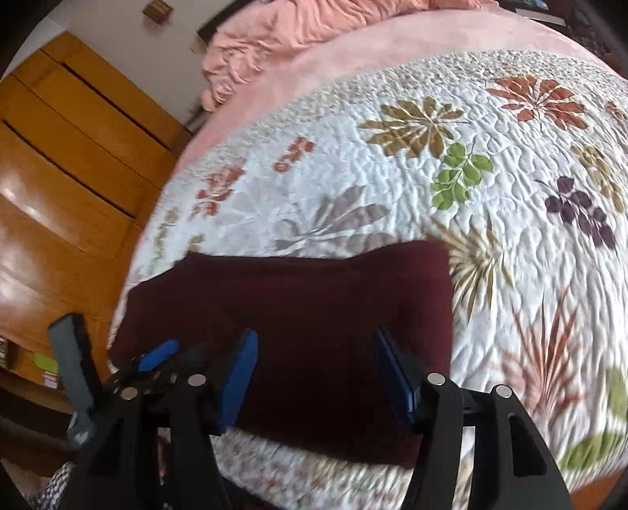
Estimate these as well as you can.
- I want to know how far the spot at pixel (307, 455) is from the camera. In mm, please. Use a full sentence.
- The camera's distance to the spot at pixel (307, 455) comes out to 155 mm.
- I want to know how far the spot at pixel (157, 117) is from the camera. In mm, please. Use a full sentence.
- The camera's distance to the spot at pixel (157, 117) comes out to 1700 mm.
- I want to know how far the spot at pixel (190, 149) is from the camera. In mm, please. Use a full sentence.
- The camera's distance to the spot at pixel (190, 149) comes out to 886 mm.
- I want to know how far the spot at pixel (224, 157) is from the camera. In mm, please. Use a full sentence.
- The camera's distance to the spot at pixel (224, 157) comes out to 540 mm.
